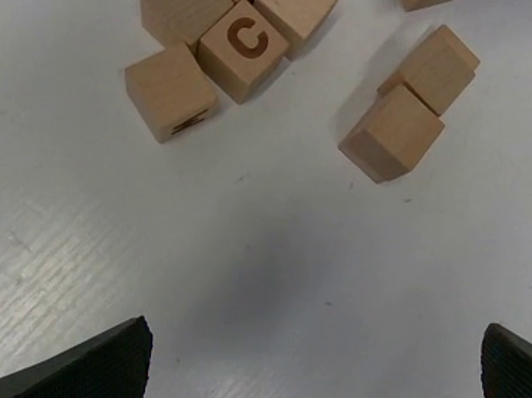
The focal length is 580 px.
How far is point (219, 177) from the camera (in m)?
0.284
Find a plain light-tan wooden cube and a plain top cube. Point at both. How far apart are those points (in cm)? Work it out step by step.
Plain light-tan wooden cube: at (172, 94), depth ≈ 24.9 cm
Plain top cube: at (440, 68), depth ≈ 27.3 cm
Gap across the image ≈ 12.3 cm
Depth gap = 27.3 - 24.9 = 2.4 cm
Total distance = sqrt(gap across the image^2 + depth gap^2) = sqrt(12.3^2 + 2.4^2) = 12.5 cm
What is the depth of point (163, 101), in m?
0.248
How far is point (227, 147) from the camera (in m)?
0.286
